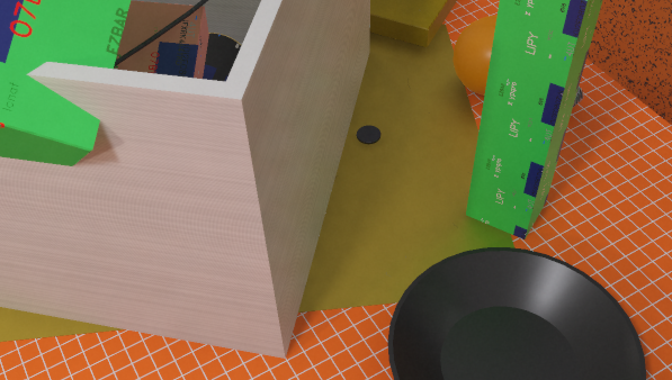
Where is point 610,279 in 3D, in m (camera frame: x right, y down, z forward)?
(0.180, 0.059, 0.513)

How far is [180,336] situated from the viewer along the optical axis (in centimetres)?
48.9

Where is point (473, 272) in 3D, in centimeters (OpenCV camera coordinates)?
(8.8, 5.3, 49.9)

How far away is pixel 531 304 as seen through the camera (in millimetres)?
495

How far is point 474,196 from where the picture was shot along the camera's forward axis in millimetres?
531

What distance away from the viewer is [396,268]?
52.3 cm

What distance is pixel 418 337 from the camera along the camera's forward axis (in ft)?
1.55

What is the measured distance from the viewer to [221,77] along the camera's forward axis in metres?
0.58

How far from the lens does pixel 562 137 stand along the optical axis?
0.50 m

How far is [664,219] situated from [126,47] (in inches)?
15.18

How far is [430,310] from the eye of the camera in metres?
0.49

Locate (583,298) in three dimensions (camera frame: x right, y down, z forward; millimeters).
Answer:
(153, 67, 484)

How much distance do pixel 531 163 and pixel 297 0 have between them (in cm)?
18.6

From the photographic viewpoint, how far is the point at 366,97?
2.077 ft

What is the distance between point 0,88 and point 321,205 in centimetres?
25.5
